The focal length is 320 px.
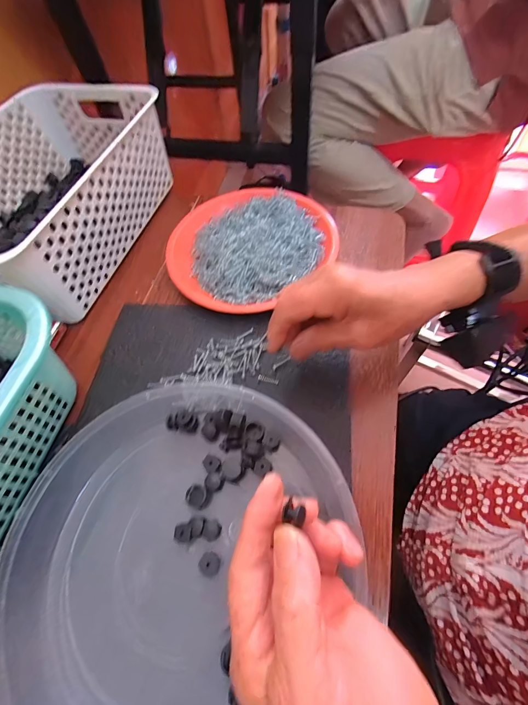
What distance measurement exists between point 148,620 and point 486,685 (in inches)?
9.69

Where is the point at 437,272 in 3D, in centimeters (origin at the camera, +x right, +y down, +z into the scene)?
(12.9, -5.9, 23.7)

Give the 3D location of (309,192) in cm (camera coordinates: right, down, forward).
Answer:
(9.6, -33.7, 67.2)

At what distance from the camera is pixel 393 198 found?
674mm

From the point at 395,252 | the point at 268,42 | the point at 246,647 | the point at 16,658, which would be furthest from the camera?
the point at 268,42

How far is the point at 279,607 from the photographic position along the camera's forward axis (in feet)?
0.45

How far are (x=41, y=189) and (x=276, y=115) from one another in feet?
1.35

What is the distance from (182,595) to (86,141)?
57.0cm

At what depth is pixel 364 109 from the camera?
1.775 feet

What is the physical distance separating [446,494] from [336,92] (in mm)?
610

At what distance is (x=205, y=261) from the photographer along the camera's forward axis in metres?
0.37

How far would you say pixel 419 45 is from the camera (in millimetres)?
483

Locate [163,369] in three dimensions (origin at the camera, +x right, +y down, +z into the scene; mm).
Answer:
(-104, 18, 331)

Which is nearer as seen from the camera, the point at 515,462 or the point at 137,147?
the point at 515,462

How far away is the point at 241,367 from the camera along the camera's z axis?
1.013 ft

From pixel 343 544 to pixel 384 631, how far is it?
45 mm

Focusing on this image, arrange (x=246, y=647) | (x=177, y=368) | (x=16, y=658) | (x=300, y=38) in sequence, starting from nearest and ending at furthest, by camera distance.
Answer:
(x=246, y=647), (x=16, y=658), (x=177, y=368), (x=300, y=38)

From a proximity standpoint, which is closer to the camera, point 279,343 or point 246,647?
point 246,647

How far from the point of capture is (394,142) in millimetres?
619

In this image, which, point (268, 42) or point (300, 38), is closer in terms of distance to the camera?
point (300, 38)

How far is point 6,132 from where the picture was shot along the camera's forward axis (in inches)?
16.06

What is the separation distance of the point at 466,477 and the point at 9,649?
360 millimetres

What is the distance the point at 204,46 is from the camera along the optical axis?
1006mm
